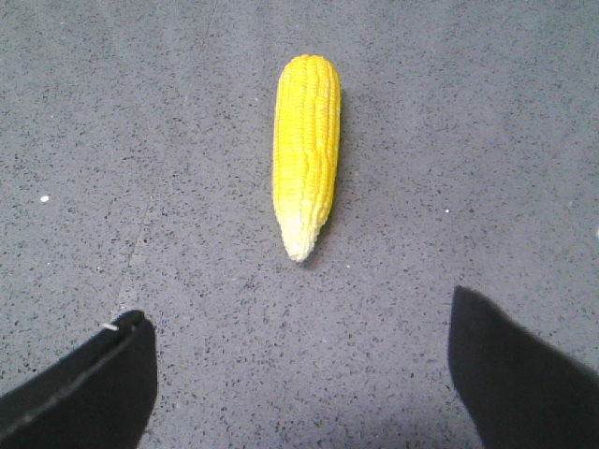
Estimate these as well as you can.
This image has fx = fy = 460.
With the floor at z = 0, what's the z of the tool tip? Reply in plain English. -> The drop is 162 mm.
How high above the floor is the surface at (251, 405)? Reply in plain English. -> Its height is 0 mm.
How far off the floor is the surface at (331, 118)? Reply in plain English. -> Its height is 39 mm.
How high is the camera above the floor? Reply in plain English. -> It's 275 mm up.
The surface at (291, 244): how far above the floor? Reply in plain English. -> Its height is 26 mm.
